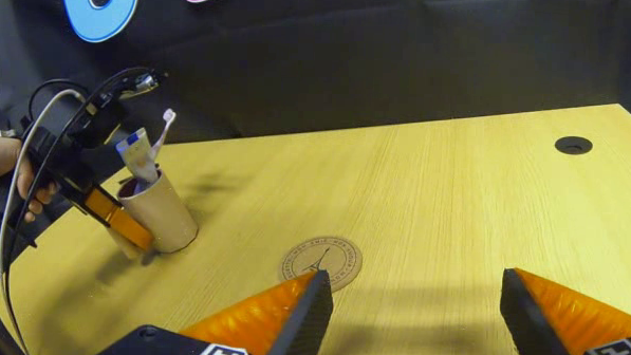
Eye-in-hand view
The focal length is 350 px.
The spot at <188, 254> is how far from the camera?
[1] 39.4 centimeters
[2] 56.5 centimeters
Answer: [1]
The spot at <302, 209> is how far from the camera?
[1] 41.4 centimeters
[2] 20.3 centimeters
Answer: [1]
The spot at <143, 274> is how far from the camera?
[1] 26.6 centimeters
[2] 37.7 centimeters
Answer: [2]
The spot at <629, 216> is how far from the camera?
[1] 39.7 centimeters
[2] 21.7 centimeters
Answer: [2]
The spot at <122, 150> is how far from the camera?
[1] 16.6 centimeters
[2] 36.1 centimeters
[3] 7.6 centimeters
Answer: [2]
The spot at <590, 34> is how far from the camera?
[1] 22.5 centimeters
[2] 15.8 centimeters
[3] 32.0 centimeters
Answer: [3]
What's the depth of the spot at <426, 301> in this frame?
[1] 10.5 centimeters
[2] 24.5 centimeters
[3] 16.1 centimeters
Answer: [2]
Distance from the spot at <122, 150> to the spot at <629, 216>?
[1] 55.1 centimeters
[2] 32.0 centimeters
[3] 95.0 centimeters
Answer: [1]
